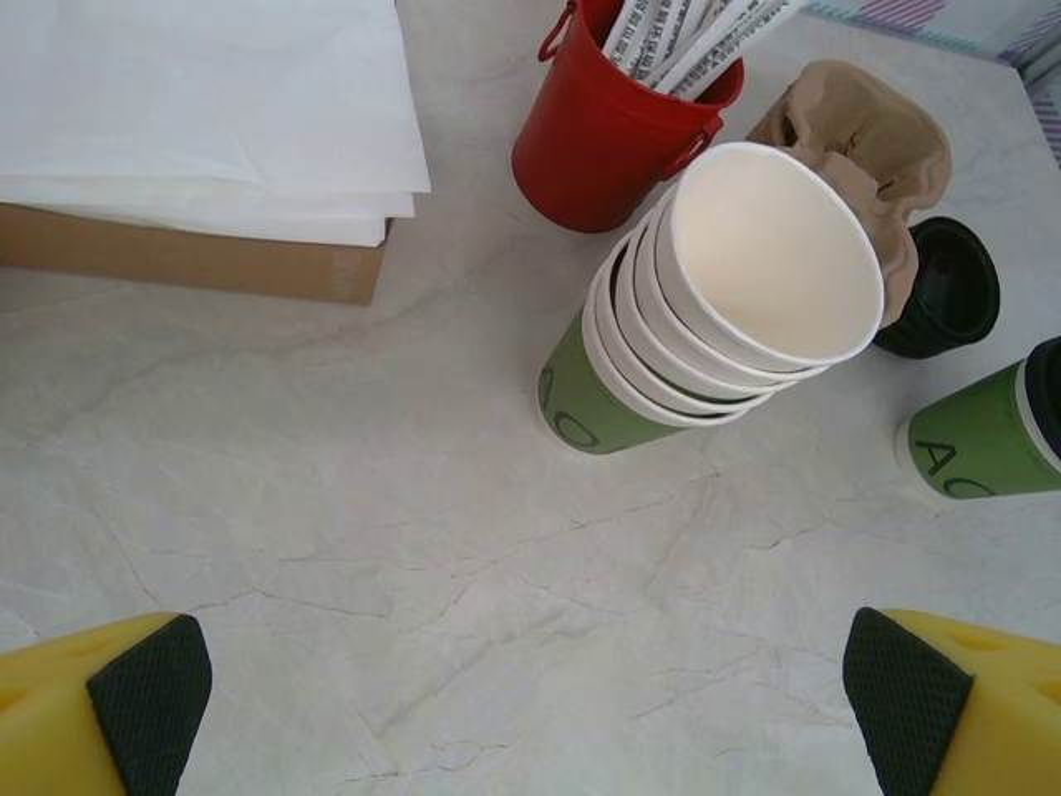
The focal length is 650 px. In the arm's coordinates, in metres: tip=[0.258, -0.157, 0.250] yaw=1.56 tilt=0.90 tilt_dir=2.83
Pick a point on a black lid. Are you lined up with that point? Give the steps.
Black lid: pixel (1045, 360)
Going straight down, the gripper lands at: (347, 664)
Gap right in the picture ≈ 0.347 m
Gap up in the picture ≈ 0.151 m
Picture right, in the arm's axes = (cos(yaw), sin(yaw)) = (cos(1.56), sin(1.56)) = (0.011, 1.000)
Picture up, in the arm's axes = (-sin(yaw), cos(yaw)) = (-1.000, 0.011)
Move = gap right × picture right + gap up × picture up = 0.347 × (0.011, 1.000) + 0.151 × (-1.000, 0.011) = (-0.147, 0.349) m
Target = tip + move = (0.258, -0.157) + (-0.147, 0.349) = (0.111, 0.192) m
Length of the move = √((-0.147)² + 0.349²) = 0.379 m
Lined up (within 0.02 m)? 0.379 ≥ 0.02, so no
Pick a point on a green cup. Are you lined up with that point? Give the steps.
Green cup: pixel (985, 440)
Going straight down, the gripper lands at: (347, 664)
Gap right in the picture ≈ 0.346 m
Gap up in the picture ≈ 0.118 m
Picture right, in the arm's axes = (cos(yaw), sin(yaw)) = (cos(1.56), sin(1.56)) = (0.011, 1.000)
Picture up, in the arm's axes = (-sin(yaw), cos(yaw)) = (-1.000, 0.011)
Move = gap right × picture right + gap up × picture up = 0.346 × (0.011, 1.000) + 0.118 × (-1.000, 0.011) = (-0.114, 0.347) m
Target = tip + move = (0.258, -0.157) + (-0.114, 0.347) = (0.144, 0.190) m
Length of the move = √((-0.114)² + 0.347²) = 0.365 m
Lined up (within 0.02 m)? 0.365 ≥ 0.02, so no
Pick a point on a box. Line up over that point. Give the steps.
Box: pixel (42, 241)
Going straight down, the gripper lands at: (347, 664)
Gap right in the picture ≈ -0.151 m
Gap up in the picture ≈ 0.172 m
Picture right, in the arm's axes = (cos(yaw), sin(yaw)) = (cos(1.56), sin(1.56)) = (0.011, 1.000)
Picture up, in the arm's axes = (-sin(yaw), cos(yaw)) = (-1.000, 0.011)
Move = gap right × picture right + gap up × picture up = -0.151 × (0.011, 1.000) + 0.172 × (-1.000, 0.011) = (-0.174, -0.149) m
Target = tip + move = (0.258, -0.157) + (-0.174, -0.149) = (0.084, -0.306) m
Length of the move = √((-0.174)² + (-0.149)²) = 0.229 m
Lined up already (within 0.02 m)? 0.229 ≥ 0.02, so no
